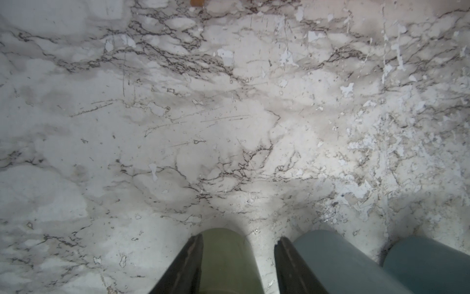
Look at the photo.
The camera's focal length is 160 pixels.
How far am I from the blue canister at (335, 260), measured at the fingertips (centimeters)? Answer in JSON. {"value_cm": 8.4}
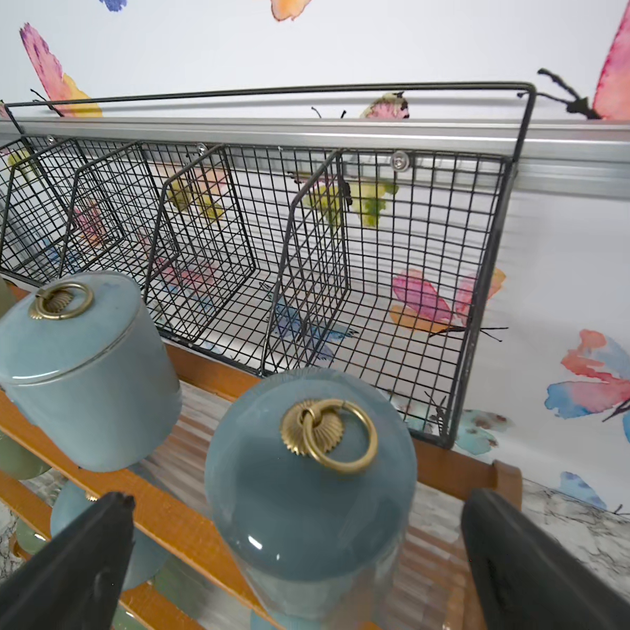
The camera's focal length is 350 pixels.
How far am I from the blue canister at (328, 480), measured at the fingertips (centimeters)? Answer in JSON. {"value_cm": 1.9}
